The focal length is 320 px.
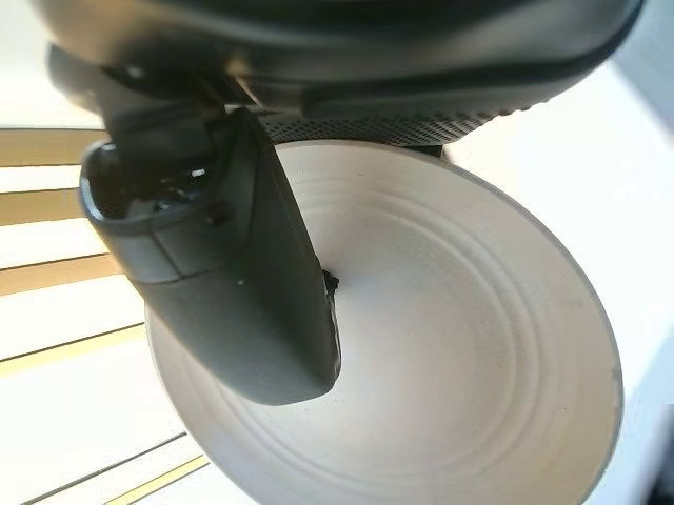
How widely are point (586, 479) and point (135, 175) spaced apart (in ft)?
0.531

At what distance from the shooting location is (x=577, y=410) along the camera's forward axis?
0.114 meters

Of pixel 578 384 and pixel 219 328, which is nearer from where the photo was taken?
pixel 219 328

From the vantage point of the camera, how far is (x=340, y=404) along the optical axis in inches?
6.69

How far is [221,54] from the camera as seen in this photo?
0.042 m

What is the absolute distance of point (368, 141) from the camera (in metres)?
0.102

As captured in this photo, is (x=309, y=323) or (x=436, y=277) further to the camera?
(x=436, y=277)

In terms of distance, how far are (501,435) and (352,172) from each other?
0.412 ft

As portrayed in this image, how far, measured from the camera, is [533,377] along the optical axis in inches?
4.89

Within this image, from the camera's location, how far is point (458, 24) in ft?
0.136

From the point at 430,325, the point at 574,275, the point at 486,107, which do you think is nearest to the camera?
the point at 486,107

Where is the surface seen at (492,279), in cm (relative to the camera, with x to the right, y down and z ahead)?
(5.9, 0.6, 11.9)

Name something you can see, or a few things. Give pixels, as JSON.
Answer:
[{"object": "white plate", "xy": [452, 347]}]

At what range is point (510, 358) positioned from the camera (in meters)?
0.129

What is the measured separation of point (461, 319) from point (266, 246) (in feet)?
0.335

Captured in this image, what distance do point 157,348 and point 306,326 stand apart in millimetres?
118

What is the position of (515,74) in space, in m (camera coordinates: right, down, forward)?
(0.030, -0.031, 0.053)

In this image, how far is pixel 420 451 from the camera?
153 mm
